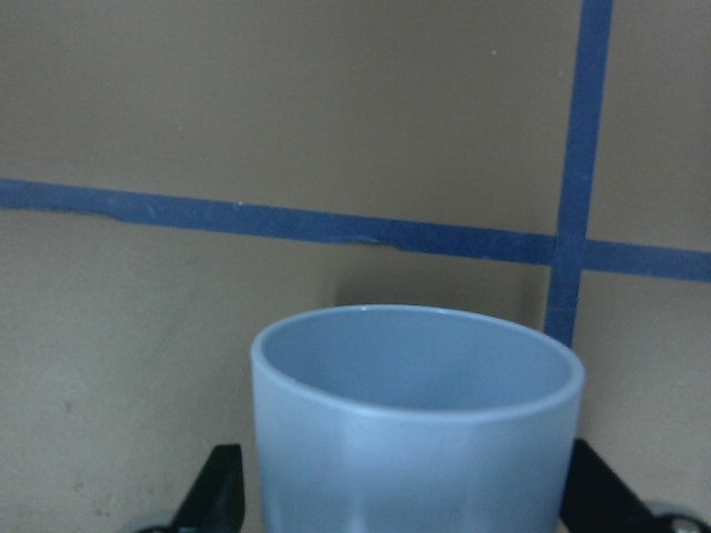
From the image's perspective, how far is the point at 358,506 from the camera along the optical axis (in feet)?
0.34

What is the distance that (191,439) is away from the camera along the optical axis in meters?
0.17

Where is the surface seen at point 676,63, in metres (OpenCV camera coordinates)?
(0.102, -0.066, 0.165)

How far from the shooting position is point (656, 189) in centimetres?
16.8

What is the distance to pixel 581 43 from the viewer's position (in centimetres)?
16.4

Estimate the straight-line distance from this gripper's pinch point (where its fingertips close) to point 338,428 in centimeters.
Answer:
6.6

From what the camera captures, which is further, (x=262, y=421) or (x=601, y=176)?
(x=601, y=176)

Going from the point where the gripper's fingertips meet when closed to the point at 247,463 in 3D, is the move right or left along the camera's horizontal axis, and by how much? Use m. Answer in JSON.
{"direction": "left", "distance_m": 0.049}

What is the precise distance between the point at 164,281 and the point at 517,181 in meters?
0.12

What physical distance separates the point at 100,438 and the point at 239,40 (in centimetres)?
13.7

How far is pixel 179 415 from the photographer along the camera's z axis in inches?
6.73

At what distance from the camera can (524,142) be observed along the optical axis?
0.17 meters

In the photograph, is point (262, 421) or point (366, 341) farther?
point (366, 341)

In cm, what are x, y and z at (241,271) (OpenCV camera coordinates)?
(-3.7, 0.1, 16.8)

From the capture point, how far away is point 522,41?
6.44 inches

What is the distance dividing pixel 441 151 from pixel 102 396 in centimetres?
13.7

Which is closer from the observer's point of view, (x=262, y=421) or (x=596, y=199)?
(x=262, y=421)

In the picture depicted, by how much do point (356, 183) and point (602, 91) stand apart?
85 mm

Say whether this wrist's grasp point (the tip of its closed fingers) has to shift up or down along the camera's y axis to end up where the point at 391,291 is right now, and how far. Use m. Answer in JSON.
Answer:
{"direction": "up", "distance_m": 0.050}

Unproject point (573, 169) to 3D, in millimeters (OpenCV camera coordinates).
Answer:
(70, -32, 167)

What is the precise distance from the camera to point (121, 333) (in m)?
0.17

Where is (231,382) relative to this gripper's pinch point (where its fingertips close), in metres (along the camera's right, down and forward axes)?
(-0.054, -0.020, 0.010)

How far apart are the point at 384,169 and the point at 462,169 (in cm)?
2.5

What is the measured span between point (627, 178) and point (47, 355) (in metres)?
0.20

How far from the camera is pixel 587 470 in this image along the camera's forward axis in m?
0.13
